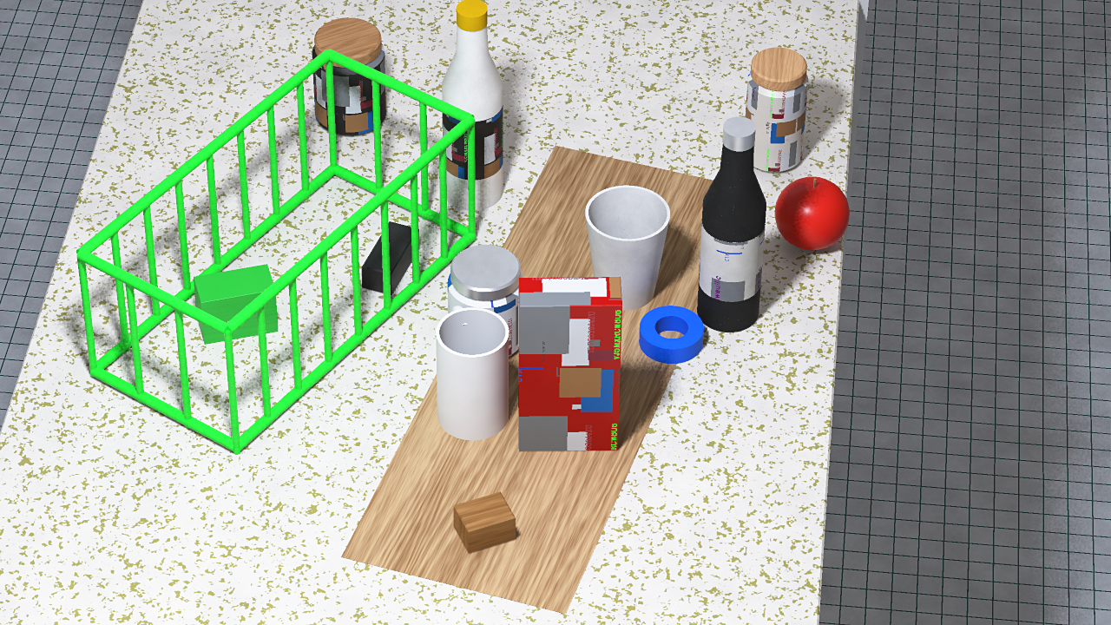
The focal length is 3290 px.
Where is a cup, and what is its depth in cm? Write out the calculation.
Location: (627, 240)
Edge pixels: (627, 186), (627, 310)
Size in pixels = 310 − 186 = 124 px
Actual size ≈ 12.0 cm
Distance = focal length × actual size ÷ size in pixels = 3290 × 12.0 ÷ 124 = 318.4 cm
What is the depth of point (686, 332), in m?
3.14
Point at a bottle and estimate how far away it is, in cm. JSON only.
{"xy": [478, 99], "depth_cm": 320.4}
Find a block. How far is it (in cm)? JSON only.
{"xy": [233, 297], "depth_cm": 311.8}
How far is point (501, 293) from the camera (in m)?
3.08
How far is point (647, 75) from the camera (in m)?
3.46
